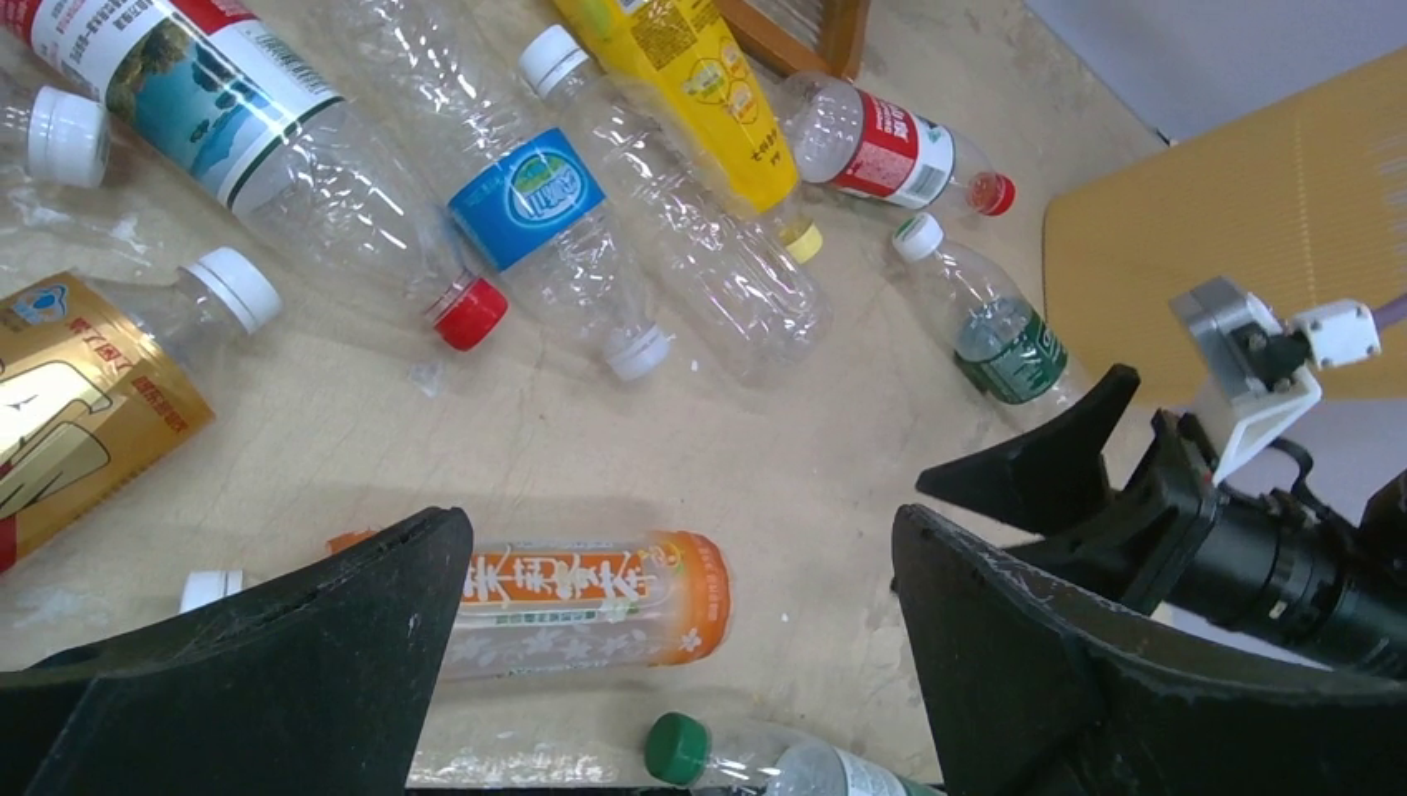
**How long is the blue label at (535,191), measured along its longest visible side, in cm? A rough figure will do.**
6 centimeters.

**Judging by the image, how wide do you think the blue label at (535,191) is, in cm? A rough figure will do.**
4 centimeters.

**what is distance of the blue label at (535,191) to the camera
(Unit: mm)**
311 millimeters.

